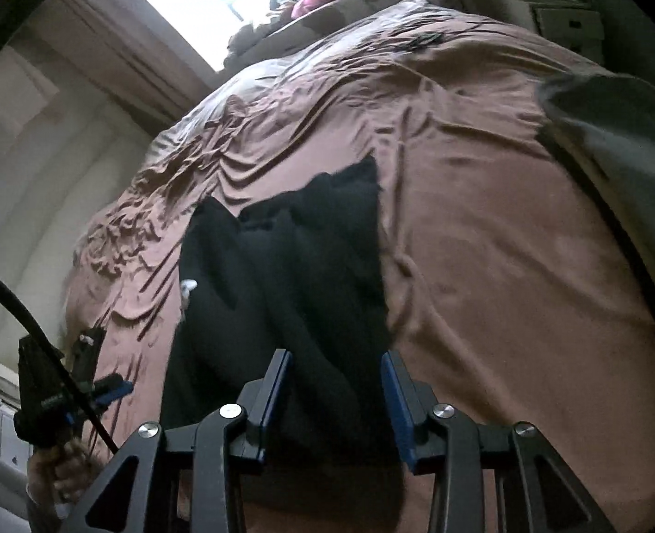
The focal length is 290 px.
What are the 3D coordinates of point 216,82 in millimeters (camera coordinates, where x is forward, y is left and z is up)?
(1291, 613, 1017)

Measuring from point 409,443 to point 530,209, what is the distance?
21.5 cm

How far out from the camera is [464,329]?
0.18m

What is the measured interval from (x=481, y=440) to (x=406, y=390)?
30mm

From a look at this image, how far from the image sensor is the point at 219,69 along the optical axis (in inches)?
49.58

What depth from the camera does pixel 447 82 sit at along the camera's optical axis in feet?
1.28

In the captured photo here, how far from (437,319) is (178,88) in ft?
5.62

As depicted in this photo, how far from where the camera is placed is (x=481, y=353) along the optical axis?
162 millimetres

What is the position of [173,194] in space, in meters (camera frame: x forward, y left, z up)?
(0.770, 0.460, 0.221)

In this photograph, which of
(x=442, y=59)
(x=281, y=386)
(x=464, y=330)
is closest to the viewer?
(x=281, y=386)

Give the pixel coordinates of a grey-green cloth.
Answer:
[639, 158]

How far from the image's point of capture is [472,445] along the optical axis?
5.8 cm

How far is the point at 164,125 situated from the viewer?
1395 millimetres

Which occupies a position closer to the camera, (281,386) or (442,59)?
(281,386)

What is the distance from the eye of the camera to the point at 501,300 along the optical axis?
174 millimetres

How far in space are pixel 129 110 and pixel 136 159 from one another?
0.32 m

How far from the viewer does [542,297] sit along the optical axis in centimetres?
15.8

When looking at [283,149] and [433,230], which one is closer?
[433,230]
